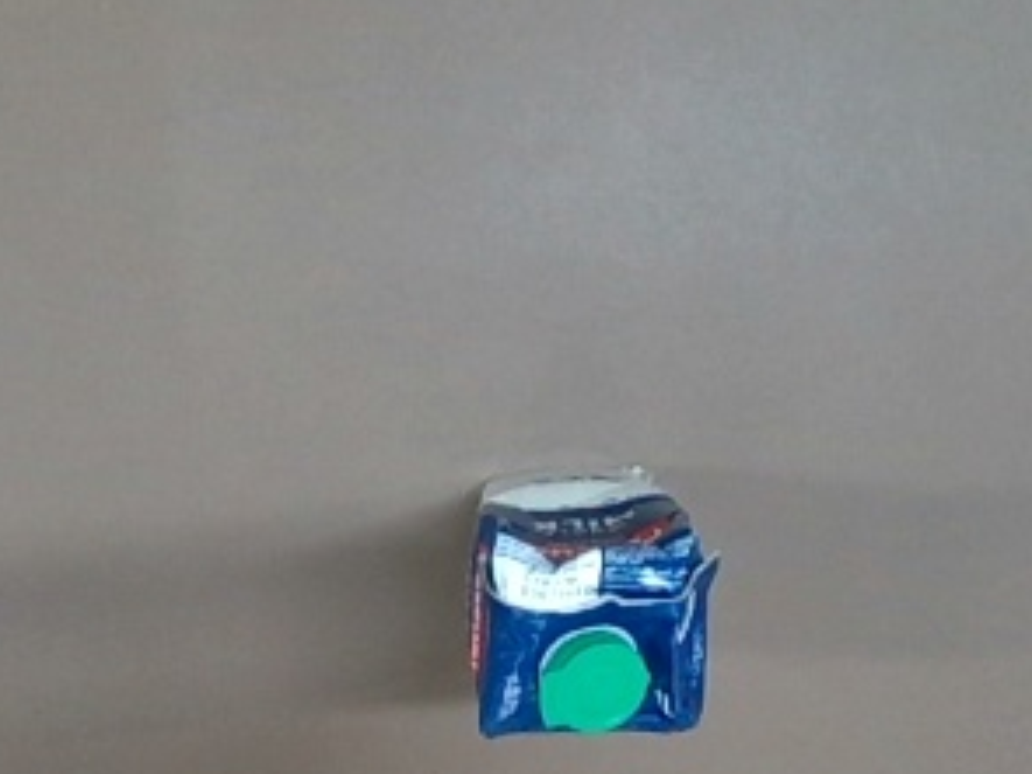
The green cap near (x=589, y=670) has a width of 1.3 inches.
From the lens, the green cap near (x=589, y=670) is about 16.1 inches away.
